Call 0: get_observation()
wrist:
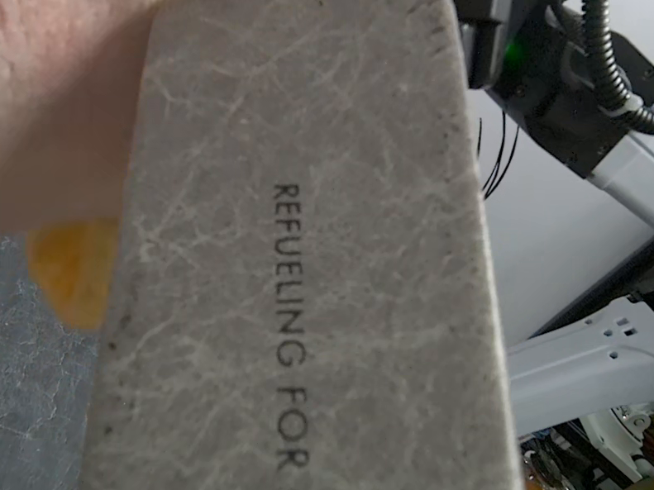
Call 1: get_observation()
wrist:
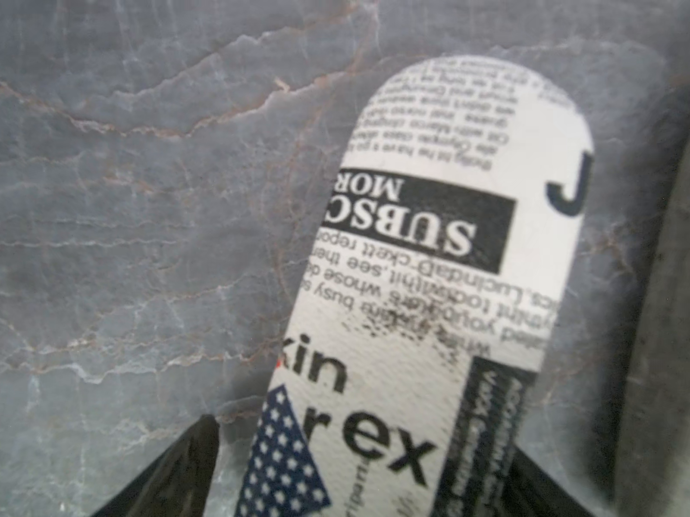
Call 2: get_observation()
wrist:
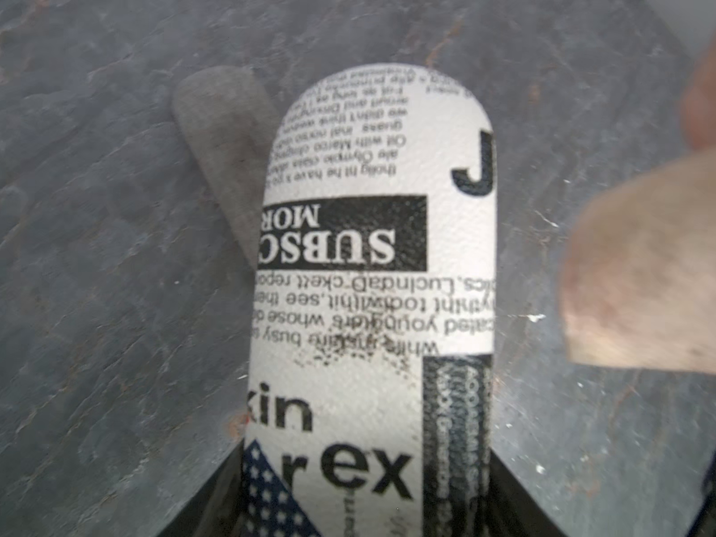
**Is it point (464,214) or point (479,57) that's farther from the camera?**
Point (479,57)

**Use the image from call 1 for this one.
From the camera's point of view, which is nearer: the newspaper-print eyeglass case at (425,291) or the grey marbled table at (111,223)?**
The newspaper-print eyeglass case

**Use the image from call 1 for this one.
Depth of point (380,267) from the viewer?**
Around 6.5cm

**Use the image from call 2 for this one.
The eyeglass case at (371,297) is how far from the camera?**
Around 6.5cm

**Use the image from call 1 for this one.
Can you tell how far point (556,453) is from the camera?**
Around 9.8cm

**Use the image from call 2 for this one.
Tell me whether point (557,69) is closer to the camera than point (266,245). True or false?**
False

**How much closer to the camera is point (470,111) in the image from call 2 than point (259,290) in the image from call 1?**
2.5cm

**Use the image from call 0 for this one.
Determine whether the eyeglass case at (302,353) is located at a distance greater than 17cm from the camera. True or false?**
False

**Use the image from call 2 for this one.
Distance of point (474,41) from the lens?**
Around 30.6cm

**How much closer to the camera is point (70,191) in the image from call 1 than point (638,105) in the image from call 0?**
18.4cm

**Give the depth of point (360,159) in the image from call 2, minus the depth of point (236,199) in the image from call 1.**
-3.1cm

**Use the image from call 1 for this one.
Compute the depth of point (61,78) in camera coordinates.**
Around 10.5cm

